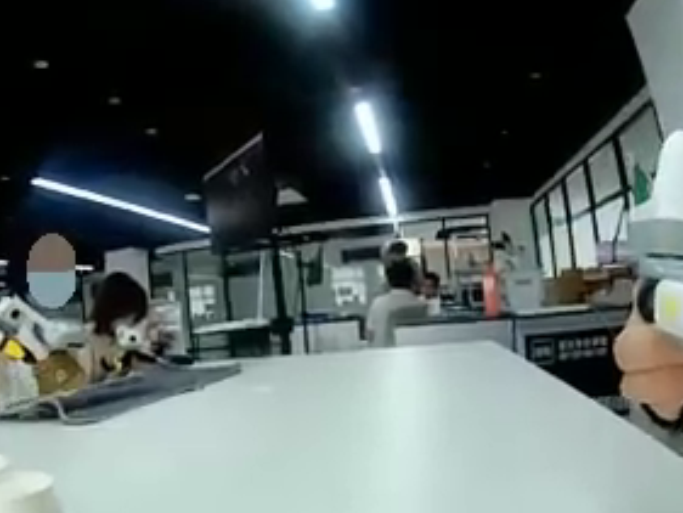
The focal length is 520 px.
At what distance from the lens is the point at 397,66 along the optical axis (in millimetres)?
3702

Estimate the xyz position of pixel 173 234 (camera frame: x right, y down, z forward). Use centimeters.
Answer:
(-188.9, -27.4, 564.0)

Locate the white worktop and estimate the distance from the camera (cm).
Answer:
(307, 472), 46.8 cm

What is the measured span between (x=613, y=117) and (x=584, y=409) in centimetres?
503.0

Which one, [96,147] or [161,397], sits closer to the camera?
[161,397]

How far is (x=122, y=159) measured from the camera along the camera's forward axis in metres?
4.616

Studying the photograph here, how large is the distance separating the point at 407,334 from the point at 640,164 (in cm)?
309.5

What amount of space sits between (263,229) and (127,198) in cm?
388.4

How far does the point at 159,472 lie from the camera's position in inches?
19.08

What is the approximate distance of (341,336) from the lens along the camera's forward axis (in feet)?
15.700

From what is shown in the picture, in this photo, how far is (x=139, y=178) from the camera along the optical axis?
5.137 meters

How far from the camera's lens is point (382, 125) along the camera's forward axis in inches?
189.03

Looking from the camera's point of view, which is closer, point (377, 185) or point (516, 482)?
point (516, 482)

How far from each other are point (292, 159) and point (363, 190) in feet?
2.766

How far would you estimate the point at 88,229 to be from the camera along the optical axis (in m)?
5.335

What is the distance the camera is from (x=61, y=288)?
4.244 ft

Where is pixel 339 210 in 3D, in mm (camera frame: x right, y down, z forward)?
(-22, -497, 5546)

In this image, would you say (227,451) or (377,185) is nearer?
(227,451)
